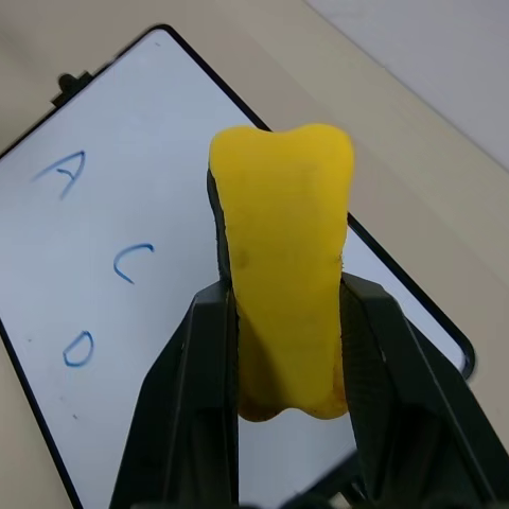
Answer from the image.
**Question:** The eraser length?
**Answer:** Somewhere around 61 mm.

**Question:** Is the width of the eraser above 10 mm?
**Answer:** Yes.

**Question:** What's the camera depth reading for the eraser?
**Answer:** 89 mm.

